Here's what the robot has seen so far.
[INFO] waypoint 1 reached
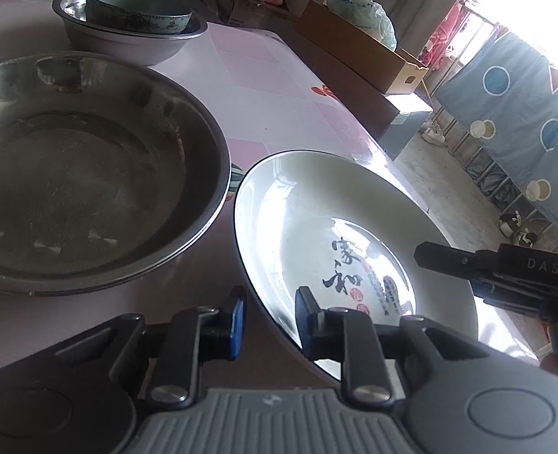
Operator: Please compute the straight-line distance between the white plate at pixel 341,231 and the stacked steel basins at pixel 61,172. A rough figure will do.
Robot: approx. 18 cm
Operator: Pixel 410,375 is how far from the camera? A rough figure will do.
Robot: approx. 8 cm
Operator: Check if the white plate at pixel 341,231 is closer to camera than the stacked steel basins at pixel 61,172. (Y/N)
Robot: N
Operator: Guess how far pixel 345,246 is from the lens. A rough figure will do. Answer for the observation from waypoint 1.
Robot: approx. 22 cm
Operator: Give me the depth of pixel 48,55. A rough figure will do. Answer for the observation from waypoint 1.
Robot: approx. 18 cm
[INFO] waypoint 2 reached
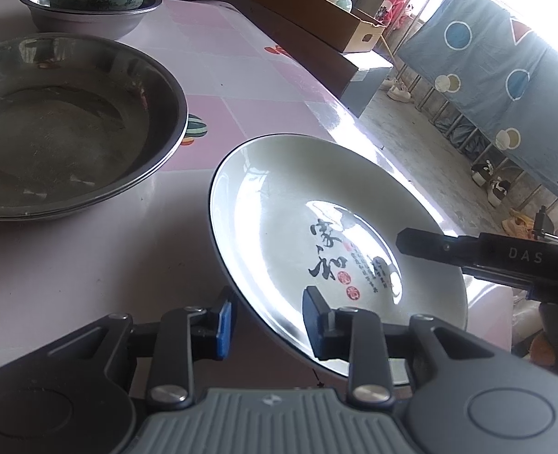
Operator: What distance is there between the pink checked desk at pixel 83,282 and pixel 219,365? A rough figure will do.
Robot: approx. 8 cm
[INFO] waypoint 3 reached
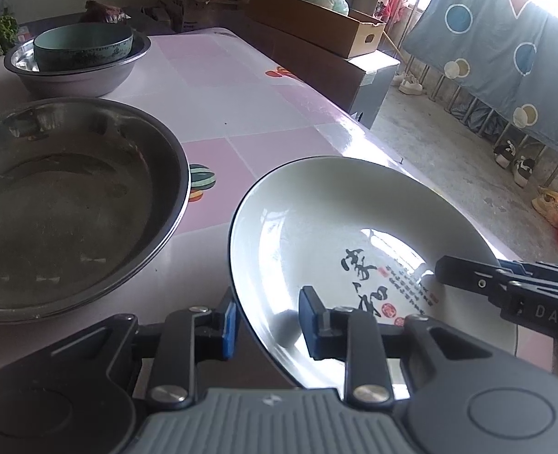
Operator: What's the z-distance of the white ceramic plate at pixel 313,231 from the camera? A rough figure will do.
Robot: approx. 20 cm
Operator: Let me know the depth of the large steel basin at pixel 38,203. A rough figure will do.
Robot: approx. 19 cm
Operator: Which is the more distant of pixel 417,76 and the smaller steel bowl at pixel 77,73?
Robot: pixel 417,76
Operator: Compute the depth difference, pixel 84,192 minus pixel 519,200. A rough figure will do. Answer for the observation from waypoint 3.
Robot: approx. -132 cm
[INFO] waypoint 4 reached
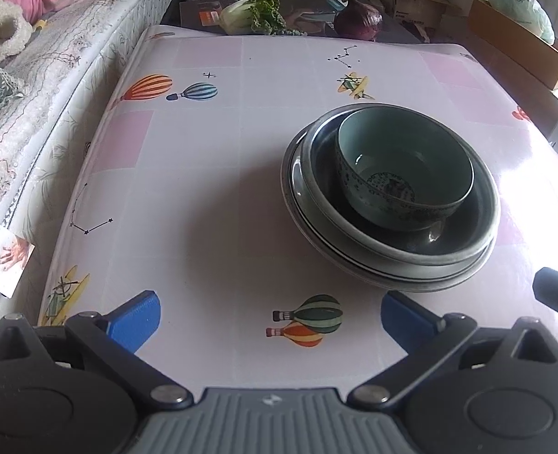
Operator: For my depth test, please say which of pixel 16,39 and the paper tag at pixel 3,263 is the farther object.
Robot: pixel 16,39
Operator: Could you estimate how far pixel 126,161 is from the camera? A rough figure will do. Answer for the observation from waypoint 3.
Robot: approx. 23 cm
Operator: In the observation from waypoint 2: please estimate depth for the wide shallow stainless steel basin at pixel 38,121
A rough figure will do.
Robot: approx. 19 cm
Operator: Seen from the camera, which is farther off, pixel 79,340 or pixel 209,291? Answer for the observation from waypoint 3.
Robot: pixel 209,291
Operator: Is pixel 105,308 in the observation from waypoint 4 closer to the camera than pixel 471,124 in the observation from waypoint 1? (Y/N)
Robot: Y
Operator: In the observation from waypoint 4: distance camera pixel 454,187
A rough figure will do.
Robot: approx. 25 cm
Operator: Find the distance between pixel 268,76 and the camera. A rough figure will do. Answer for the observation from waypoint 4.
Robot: approx. 43 cm
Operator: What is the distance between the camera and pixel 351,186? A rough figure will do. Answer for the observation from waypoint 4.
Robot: approx. 24 cm
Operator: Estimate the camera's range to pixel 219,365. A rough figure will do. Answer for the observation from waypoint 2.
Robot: approx. 15 cm
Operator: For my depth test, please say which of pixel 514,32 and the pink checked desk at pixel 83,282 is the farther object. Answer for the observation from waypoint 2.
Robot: pixel 514,32
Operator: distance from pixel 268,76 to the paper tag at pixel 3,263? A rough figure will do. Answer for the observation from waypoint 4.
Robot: approx. 38 cm
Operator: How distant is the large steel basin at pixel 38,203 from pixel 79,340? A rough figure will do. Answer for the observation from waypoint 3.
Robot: approx. 17 cm
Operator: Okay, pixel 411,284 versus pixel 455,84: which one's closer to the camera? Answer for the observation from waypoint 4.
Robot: pixel 411,284
